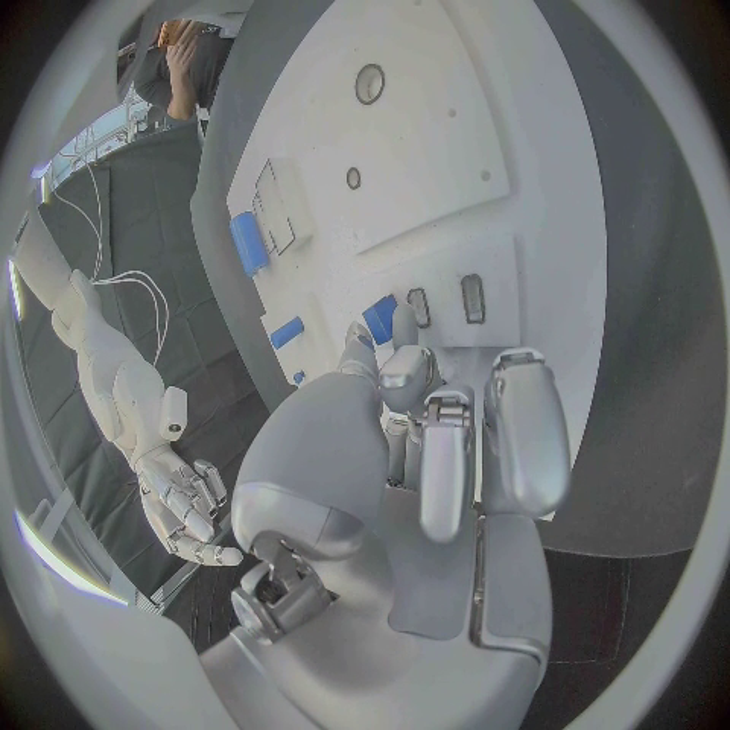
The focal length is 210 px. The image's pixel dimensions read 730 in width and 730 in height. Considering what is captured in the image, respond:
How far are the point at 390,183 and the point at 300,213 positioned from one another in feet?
0.298

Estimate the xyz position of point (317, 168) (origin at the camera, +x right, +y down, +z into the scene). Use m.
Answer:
(-0.040, -0.122, 0.130)

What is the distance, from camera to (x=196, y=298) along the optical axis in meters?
0.739

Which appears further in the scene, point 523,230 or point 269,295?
point 269,295

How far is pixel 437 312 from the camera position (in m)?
0.126

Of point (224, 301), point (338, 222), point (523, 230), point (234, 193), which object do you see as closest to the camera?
point (523, 230)

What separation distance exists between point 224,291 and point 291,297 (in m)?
0.338

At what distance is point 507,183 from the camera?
0.069 metres

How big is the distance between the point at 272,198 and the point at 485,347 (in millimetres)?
199

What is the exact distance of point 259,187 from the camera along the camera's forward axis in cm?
15.6

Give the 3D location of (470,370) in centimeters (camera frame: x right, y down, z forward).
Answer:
(7.2, 0.2, 13.7)

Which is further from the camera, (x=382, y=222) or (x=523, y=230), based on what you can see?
(x=382, y=222)

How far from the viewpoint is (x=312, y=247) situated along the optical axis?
17.5cm

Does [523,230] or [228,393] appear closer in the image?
[523,230]

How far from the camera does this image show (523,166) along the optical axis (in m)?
0.064

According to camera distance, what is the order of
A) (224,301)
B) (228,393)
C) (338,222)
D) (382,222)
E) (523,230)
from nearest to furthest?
(523,230)
(382,222)
(338,222)
(224,301)
(228,393)

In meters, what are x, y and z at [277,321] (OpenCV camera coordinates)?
(-0.125, -0.049, 0.265)

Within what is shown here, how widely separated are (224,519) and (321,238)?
1363mm

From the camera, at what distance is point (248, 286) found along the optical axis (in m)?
0.319

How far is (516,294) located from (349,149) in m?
0.124

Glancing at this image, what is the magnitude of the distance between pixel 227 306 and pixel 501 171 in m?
0.581

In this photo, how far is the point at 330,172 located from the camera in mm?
125

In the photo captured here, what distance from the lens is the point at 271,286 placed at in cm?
25.6
